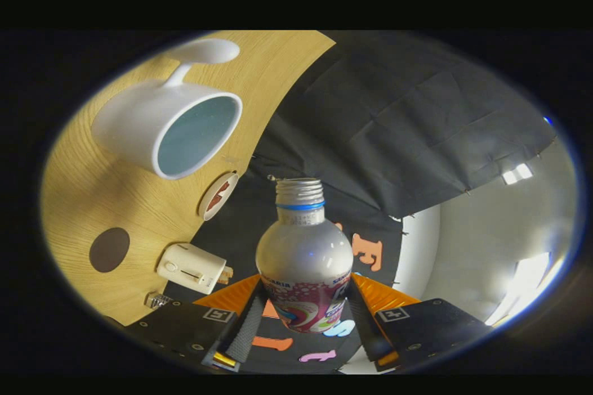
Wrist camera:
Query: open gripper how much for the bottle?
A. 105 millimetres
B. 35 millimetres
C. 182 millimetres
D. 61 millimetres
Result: D.
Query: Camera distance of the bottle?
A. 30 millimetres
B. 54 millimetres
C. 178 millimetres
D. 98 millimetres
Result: D.
